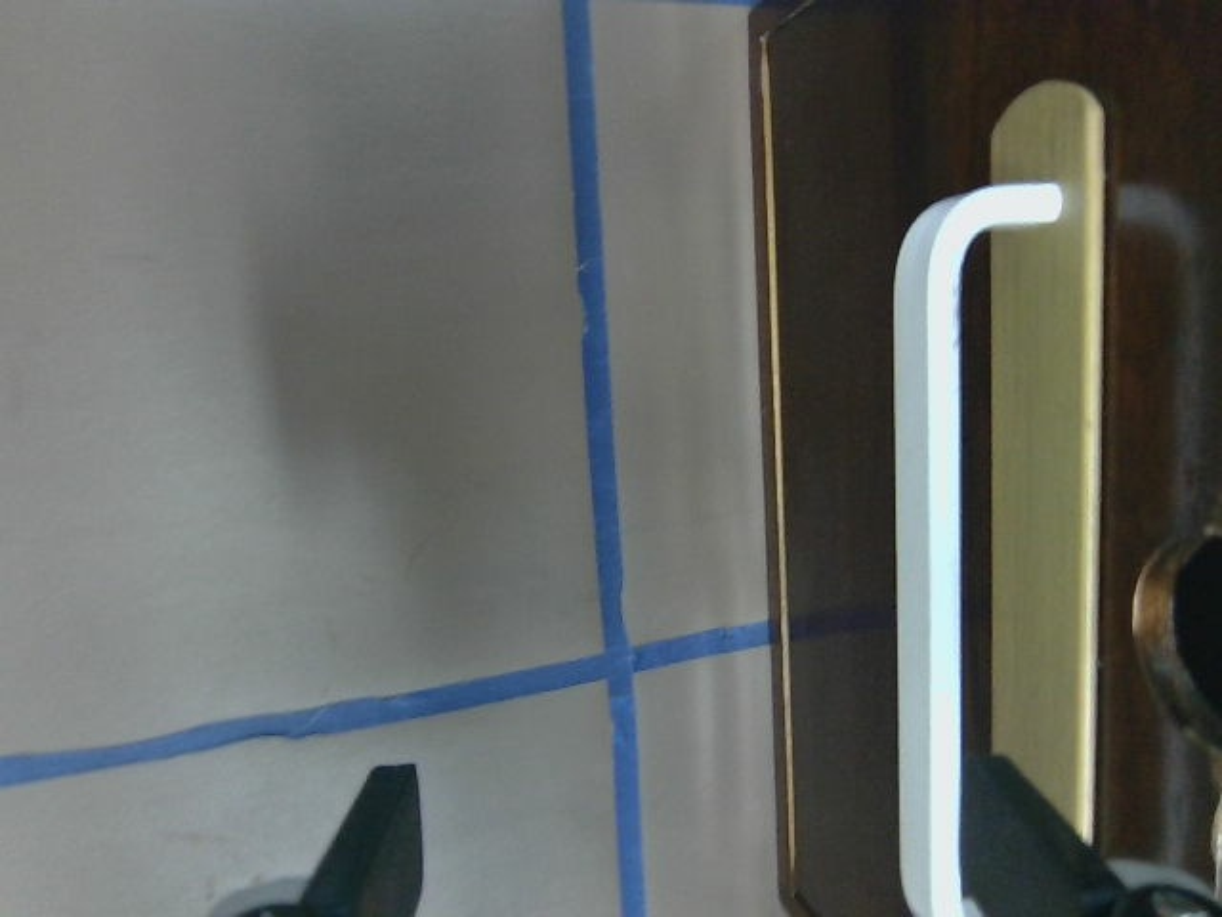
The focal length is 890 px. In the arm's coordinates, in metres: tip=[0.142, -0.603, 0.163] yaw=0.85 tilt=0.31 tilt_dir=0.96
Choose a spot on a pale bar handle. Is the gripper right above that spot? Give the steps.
Pale bar handle: at (930, 575)
Where the gripper would land: (514, 590)
Gap right in the picture ≈ 0.059 m
Gap up in the picture ≈ 0.030 m
Picture right, in the arm's axes = (cos(yaw), sin(yaw)) = (cos(0.85), sin(0.85)) = (0.660, 0.751)
Picture up, in the arm's axes = (-sin(yaw), cos(yaw)) = (-0.751, 0.660)
Move = gap right × picture right + gap up × picture up = 0.059 × (0.660, 0.751) + 0.030 × (-0.751, 0.660) = (0.016, 0.064) m
Goal = tip + move = (0.142, -0.603) + (0.016, 0.064) = (0.158, -0.539) m
Distance to move = √(0.016² + 0.064²) = 0.066 m
Lined up (within 0.02 m)? 0.066 ≥ 0.02, so no
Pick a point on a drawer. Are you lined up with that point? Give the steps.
Drawer: at (841, 480)
Where the gripper would land: (514, 590)
Gap right in the picture ≈ 0.098 m
Gap up in the picture ≈ 0.040 m
Picture right, in the arm's axes = (cos(yaw), sin(yaw)) = (cos(0.85), sin(0.85)) = (0.660, 0.751)
Picture up, in the arm's axes = (-sin(yaw), cos(yaw)) = (-0.751, 0.660)
Move = gap right × picture right + gap up × picture up = 0.098 × (0.660, 0.751) + 0.040 × (-0.751, 0.660) = (0.035, 0.100) m
Goal = tip + move = (0.142, -0.603) + (0.035, 0.100) = (0.177, -0.503) m
Distance to move = √(0.035² + 0.100²) = 0.106 m
Lined up (within 0.02 m)? 0.106 ≥ 0.02, so no
